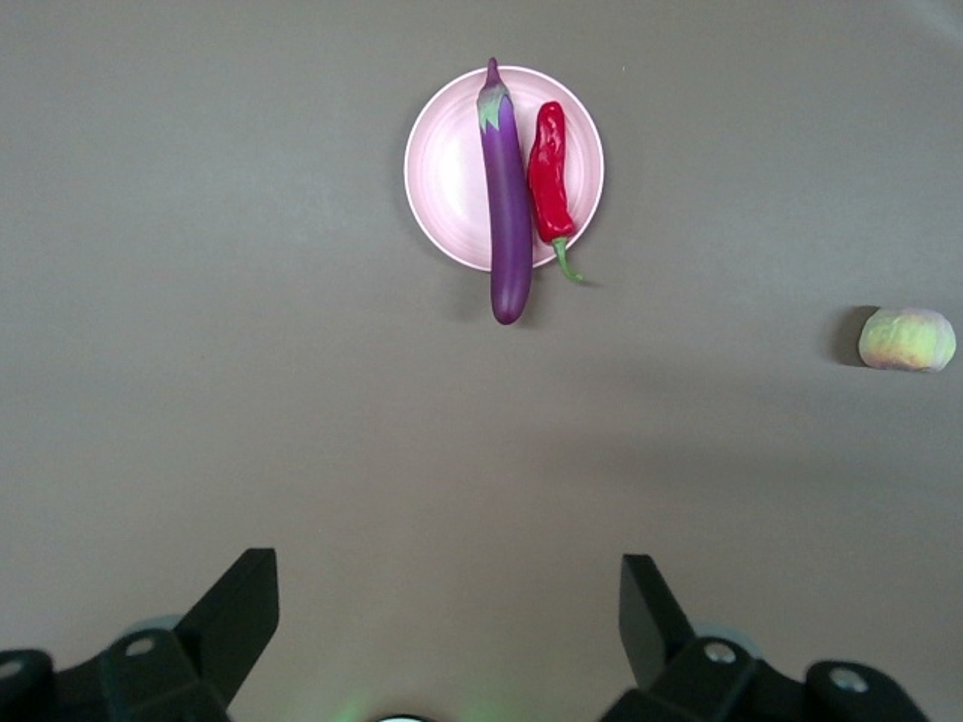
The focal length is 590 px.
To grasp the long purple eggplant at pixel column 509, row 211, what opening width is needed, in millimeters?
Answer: Just about 37 millimeters.
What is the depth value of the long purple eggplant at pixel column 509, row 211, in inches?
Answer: It's 21.8 inches away.
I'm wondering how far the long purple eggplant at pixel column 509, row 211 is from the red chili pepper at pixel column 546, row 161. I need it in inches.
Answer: It comes to 2.4 inches.
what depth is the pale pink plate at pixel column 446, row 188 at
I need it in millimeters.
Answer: The camera is 600 millimeters from the pale pink plate at pixel column 446, row 188.
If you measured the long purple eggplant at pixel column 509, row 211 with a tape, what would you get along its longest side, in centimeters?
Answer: That's around 24.9 centimeters.
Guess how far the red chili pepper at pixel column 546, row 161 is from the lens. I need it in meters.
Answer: About 0.556 meters.
